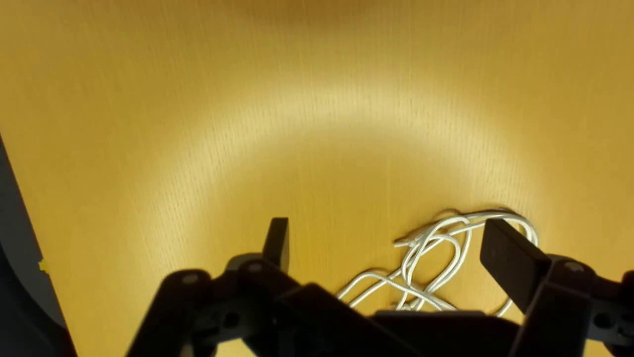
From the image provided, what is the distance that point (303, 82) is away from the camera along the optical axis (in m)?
0.385

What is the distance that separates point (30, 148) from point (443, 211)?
492 millimetres

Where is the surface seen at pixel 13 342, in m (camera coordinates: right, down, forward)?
(-0.466, 0.247, 0.555)

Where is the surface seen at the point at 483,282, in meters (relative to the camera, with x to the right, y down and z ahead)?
(0.228, 0.141, 0.503)

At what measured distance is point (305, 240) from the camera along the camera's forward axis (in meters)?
0.471

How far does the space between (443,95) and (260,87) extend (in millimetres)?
196

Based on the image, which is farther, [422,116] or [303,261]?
[303,261]

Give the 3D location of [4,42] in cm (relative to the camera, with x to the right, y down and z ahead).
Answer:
(-31.8, -14.0, 36.8)

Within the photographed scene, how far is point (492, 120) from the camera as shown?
403 millimetres

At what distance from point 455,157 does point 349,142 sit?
12.5cm

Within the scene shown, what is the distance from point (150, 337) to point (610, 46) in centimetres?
47.2

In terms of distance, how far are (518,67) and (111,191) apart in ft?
1.576

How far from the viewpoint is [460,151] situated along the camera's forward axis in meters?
0.418

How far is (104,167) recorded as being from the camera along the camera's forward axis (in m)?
0.427

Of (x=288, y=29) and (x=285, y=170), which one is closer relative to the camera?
(x=288, y=29)

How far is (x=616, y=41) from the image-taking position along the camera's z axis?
36.7 centimetres

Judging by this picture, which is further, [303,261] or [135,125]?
[303,261]

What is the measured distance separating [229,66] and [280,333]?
33.5 centimetres

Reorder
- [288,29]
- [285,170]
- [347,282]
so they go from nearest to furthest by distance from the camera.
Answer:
[288,29] → [285,170] → [347,282]

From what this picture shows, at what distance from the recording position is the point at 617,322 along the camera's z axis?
111 millimetres

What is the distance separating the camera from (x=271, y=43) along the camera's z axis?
0.369m

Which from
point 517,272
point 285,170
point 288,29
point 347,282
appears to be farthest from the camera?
point 347,282

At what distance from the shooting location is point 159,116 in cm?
40.1
